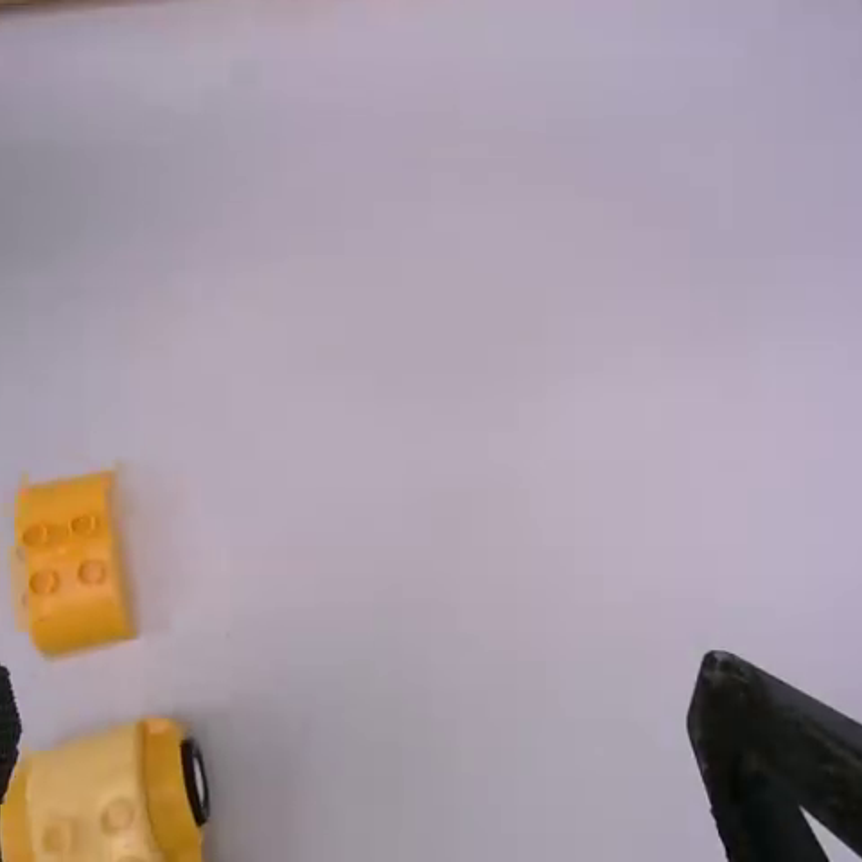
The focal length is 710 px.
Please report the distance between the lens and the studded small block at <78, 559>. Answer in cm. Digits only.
24.0

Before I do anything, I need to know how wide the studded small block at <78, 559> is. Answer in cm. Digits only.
3.6

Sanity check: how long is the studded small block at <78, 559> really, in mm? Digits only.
61

